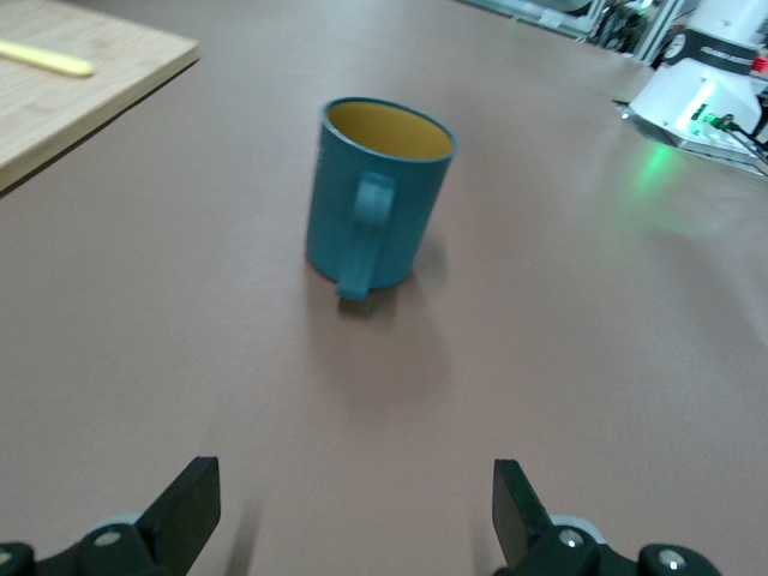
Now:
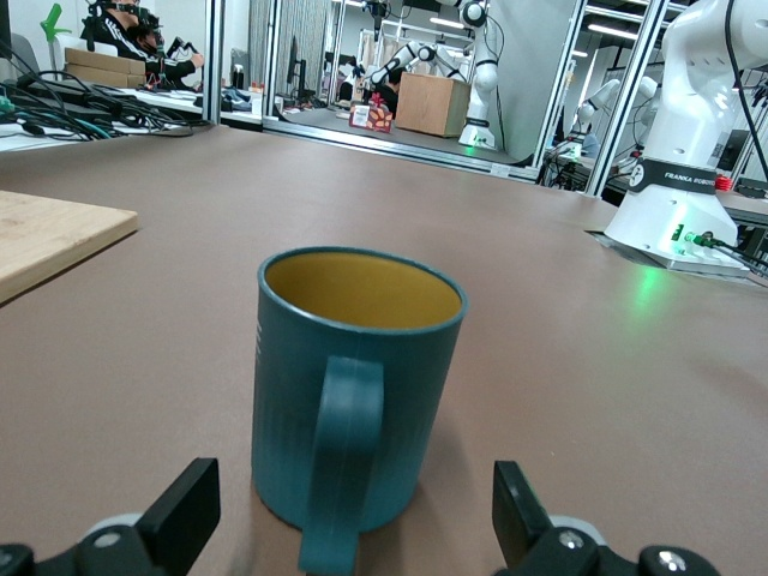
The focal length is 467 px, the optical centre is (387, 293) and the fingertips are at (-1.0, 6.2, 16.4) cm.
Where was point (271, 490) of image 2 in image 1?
[319, 256]
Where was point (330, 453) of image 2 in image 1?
[360, 225]
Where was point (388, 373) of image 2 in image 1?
[398, 186]
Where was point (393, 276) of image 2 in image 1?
[410, 124]
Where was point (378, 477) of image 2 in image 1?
[385, 252]
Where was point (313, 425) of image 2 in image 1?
[349, 215]
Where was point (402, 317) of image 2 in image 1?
[411, 151]
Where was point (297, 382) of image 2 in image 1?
[341, 185]
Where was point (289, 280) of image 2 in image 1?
[342, 119]
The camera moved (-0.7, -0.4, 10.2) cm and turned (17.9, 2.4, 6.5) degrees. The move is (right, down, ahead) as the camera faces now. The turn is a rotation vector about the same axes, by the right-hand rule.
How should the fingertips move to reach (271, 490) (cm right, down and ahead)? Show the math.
Match in image 1: (319, 256)
Lens distortion: small
With the camera's turn undone = (319, 256) rotated by (-17.9, -2.4, -6.5) degrees = (301, 413)
Shift in y = 413 - 490 = -77 px
Pixels from centre = 413 - 293 = 120 px
Depth = (focal length * move down - pixels from centre * move ahead) / shift = (467 * (-0.4) - 120 * 10.2) / (-77) = (-186.8 - 1224) / (-77) = -1410.8 / (-77) = 18.3 cm
Right of the camera = (x - centre x) * depth / focal length = (271 - 387) * 18.3 / 467 = -4.5 cm
Down from the camera = (y - centre y) * depth / focal length = (490 - 293) * 18.3 / 467 = 7.7 cm
From the fingertips = (right, down, depth) - fingertips = (-4.5, 7.7, 18.3) - (-1.0, 6.2, 16.4) = (-3.5, 1.5, 1.9) cm
Between the fingers? no
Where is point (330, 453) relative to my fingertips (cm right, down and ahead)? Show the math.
Match in image 1: (360, 225)
Lens distortion: small
With the camera's turn undone = (360, 225) rotated by (-17.9, -2.4, -6.5) degrees = (341, 377)
Shift in y = 377 - 453 = -76 px
Pixels from centre = 377 - 293 = 84 px
Depth = (focal length * move down - pixels from centre * move ahead) / shift = (467 * (-0.4) - 84 * 10.2) / (-76) = (-186.8 - 856.8) / (-76) = -1043.6 / (-76) = 13.7 cm
Right of the camera = (x - centre x) * depth / focal length = (330 - 387) * 13.7 / 467 = -1.7 cm
Down from the camera = (y - centre y) * depth / focal length = (453 - 293) * 13.7 / 467 = 4.7 cm
From the fingertips = (right, down, depth) - fingertips = (-1.7, 4.7, 13.7) - (-1.0, 6.2, 16.4) = (-0.7, -1.5, -2.7) cm
Between the fingers? maybe
